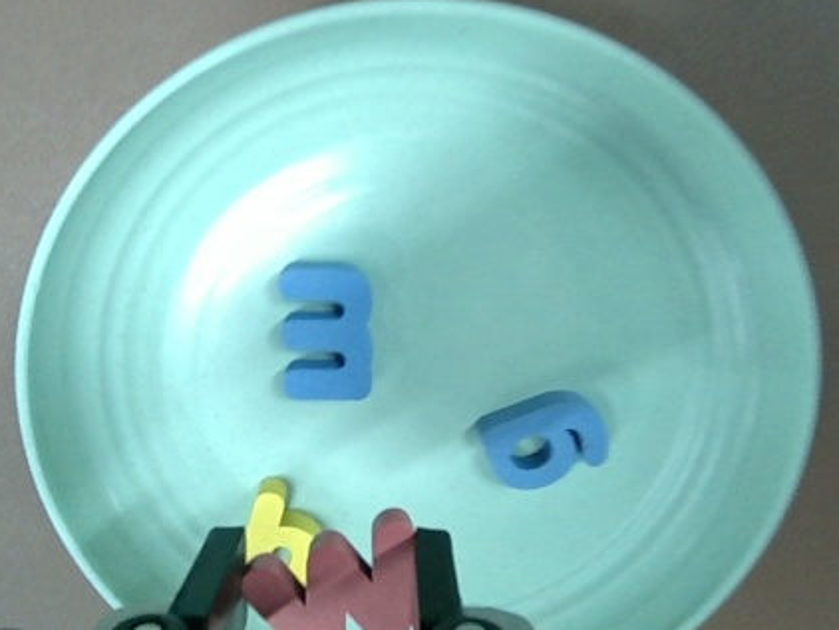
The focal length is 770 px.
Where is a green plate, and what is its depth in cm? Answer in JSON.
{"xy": [553, 217], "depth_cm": 19.7}
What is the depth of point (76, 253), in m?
0.190
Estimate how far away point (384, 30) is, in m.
0.171
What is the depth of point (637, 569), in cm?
22.1
